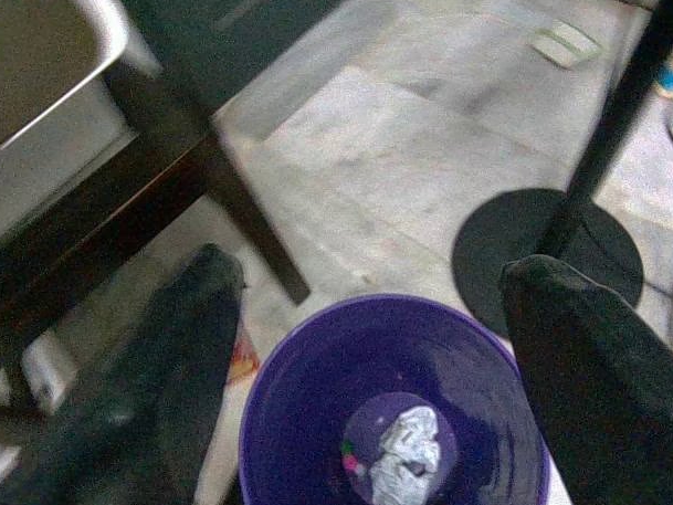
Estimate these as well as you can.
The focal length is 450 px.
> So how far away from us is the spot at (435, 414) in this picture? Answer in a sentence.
It's 65.0 cm away.
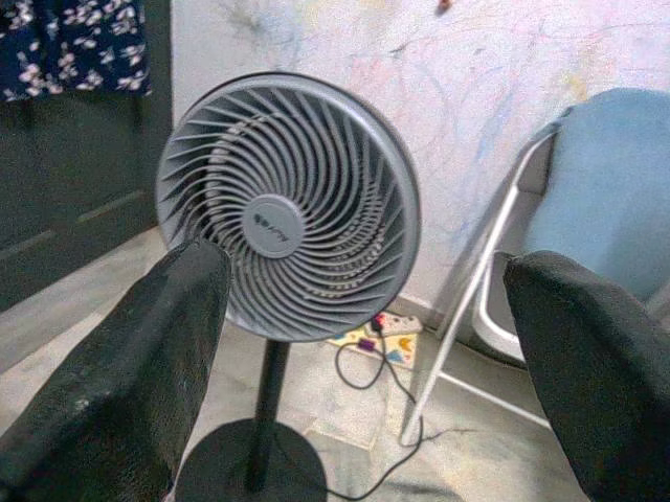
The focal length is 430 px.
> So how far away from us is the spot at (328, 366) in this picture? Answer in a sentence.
It's 107.3 cm away.
